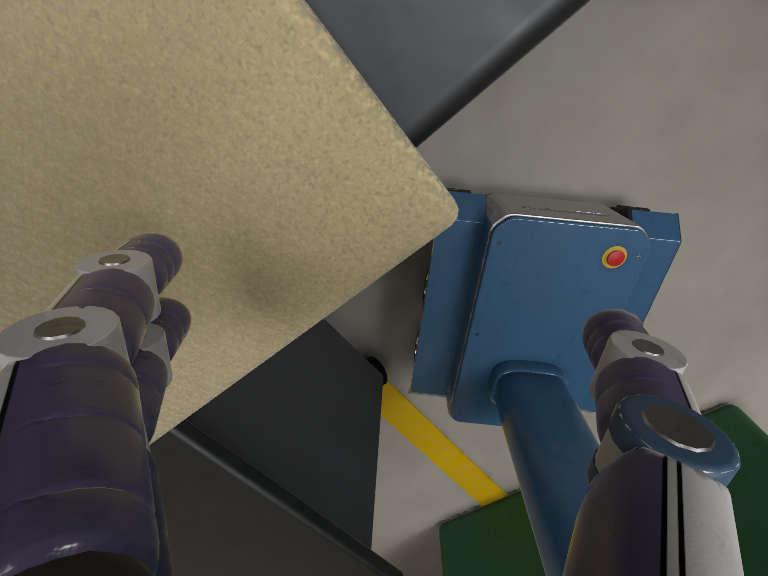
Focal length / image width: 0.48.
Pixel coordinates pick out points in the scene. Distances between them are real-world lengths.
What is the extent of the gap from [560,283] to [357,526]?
0.624 meters

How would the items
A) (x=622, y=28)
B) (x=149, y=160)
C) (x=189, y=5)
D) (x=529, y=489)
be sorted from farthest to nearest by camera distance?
(x=622, y=28) > (x=529, y=489) > (x=149, y=160) > (x=189, y=5)

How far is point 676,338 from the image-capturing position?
116.0 cm

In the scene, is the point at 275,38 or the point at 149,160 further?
the point at 149,160

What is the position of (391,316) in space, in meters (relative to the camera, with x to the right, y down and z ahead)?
(0.023, 0.087, 1.171)

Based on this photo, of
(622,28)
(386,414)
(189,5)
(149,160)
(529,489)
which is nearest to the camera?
(189,5)

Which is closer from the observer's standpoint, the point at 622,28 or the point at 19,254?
the point at 19,254

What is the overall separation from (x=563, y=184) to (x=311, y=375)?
77.3 cm

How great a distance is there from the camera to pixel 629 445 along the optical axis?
0.073 meters

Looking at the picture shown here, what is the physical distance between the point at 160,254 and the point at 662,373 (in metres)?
0.136

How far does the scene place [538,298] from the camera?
0.815m

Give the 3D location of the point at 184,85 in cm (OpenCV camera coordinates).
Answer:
(-7.3, -7.4, 14.0)

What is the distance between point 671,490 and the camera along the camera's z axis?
0.198 feet

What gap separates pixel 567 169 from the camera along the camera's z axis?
3.096ft

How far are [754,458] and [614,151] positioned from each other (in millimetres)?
992

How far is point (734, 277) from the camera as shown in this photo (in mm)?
1058

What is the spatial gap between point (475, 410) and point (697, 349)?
0.770 metres

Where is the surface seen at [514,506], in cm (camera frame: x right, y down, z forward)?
(50.4, 84.5, 147.8)

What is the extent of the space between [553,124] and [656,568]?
1.013 m

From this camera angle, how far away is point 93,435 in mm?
49

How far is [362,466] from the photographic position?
0.826 meters

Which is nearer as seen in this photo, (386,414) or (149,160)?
(149,160)

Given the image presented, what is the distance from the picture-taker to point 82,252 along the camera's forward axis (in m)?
0.174
